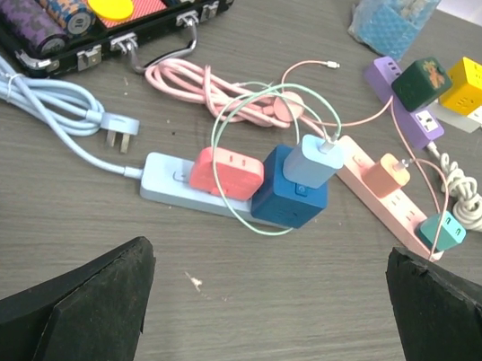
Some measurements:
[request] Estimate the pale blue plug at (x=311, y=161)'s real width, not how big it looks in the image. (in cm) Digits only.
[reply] 5.3
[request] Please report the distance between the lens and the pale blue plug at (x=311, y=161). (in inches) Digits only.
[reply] 13.6
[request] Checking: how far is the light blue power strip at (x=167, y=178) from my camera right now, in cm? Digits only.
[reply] 38.9
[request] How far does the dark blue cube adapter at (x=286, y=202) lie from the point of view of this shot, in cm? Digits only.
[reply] 37.6
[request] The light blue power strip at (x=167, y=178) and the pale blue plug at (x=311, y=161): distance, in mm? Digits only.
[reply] 147
